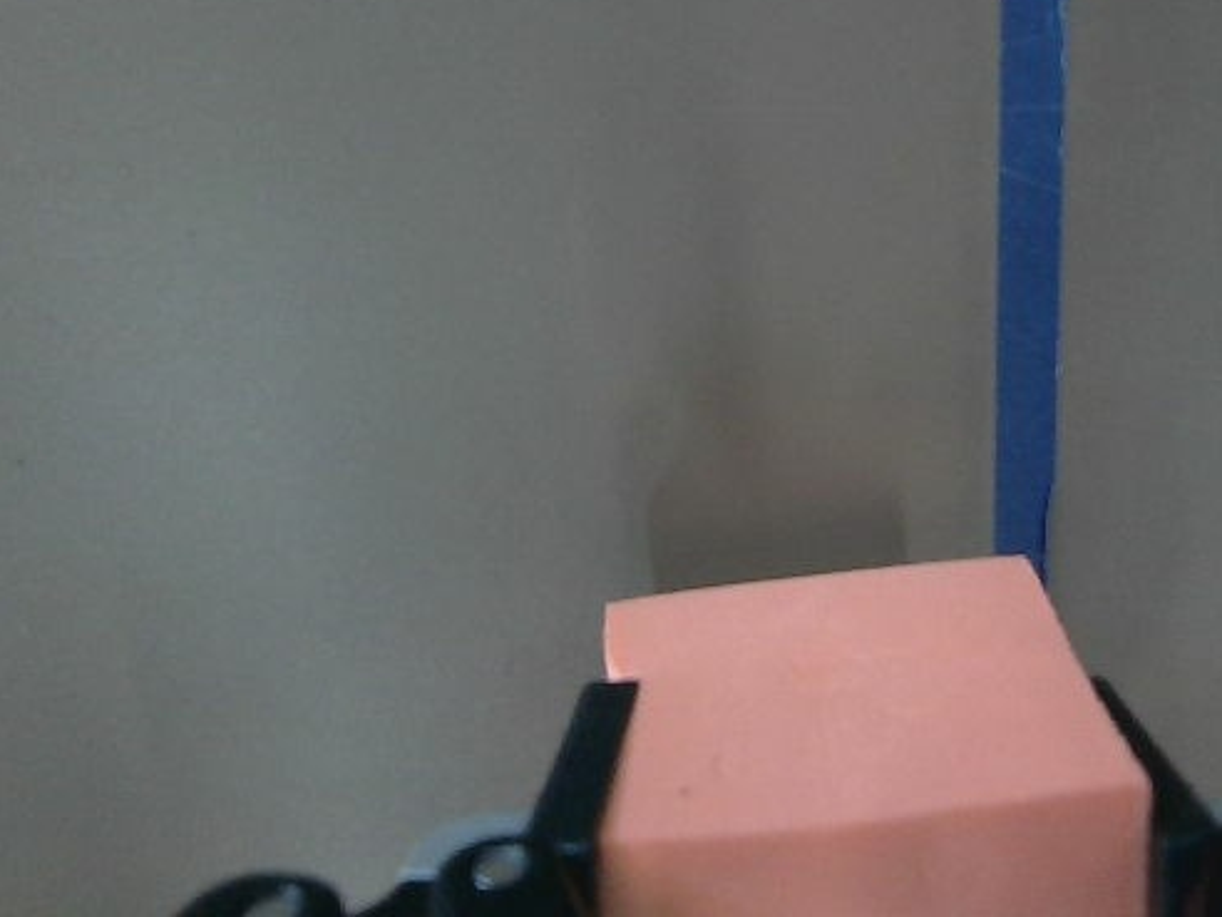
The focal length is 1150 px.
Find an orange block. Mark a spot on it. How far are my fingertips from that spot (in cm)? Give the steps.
Where the fingertips would meet: pixel (843, 740), depth ≈ 16.0 cm
Orange block: pixel (870, 741), depth ≈ 13.6 cm
Forward = object depth − fingertip depth = 13.6 − 16.0 = -2.4 cm
Right of the fingertips ≈ 0.1 cm
Down from the fingertips ≈ -0.9 cm
Straight-line distance = √(forward² + right² + down²) = √((-2.4)² + 0.1² + (-0.9)²) = 2.6 cm
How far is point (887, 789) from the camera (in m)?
0.13
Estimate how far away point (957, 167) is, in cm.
17.6
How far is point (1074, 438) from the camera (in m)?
0.19
